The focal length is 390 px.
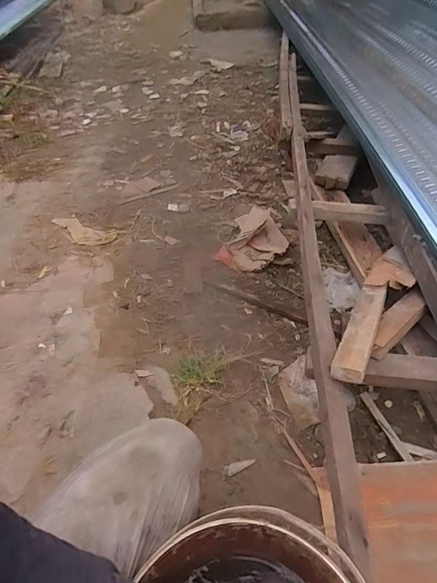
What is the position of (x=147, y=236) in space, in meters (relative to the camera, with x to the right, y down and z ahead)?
(-0.264, -0.204, 1.461)

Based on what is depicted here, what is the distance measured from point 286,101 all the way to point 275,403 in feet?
4.49

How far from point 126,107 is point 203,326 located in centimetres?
170.4

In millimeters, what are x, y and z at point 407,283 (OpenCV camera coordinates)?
(476, -19, 995)

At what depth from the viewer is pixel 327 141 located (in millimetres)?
1571

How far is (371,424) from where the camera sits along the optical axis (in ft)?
3.03

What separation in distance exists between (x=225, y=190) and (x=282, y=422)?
101.6 cm

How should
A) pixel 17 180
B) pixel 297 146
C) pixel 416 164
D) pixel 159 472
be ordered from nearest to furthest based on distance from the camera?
pixel 159 472 < pixel 416 164 < pixel 297 146 < pixel 17 180

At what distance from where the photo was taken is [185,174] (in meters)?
1.78

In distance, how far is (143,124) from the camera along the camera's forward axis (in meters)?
2.19

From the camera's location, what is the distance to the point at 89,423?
958 millimetres

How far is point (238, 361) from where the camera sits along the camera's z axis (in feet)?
3.50

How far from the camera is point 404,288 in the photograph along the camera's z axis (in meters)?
0.99

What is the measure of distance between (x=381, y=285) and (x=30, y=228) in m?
1.23

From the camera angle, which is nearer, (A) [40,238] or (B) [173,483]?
(B) [173,483]

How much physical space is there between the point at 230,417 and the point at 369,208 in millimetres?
778

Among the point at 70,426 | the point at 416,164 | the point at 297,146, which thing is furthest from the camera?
the point at 297,146

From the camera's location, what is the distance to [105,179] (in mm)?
1738

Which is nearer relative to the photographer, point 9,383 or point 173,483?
point 173,483

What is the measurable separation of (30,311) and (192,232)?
0.62 metres

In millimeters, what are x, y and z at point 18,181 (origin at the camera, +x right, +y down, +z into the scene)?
(-874, -481, 1731)

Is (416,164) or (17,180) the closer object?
(416,164)

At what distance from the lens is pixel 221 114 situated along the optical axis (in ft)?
7.31
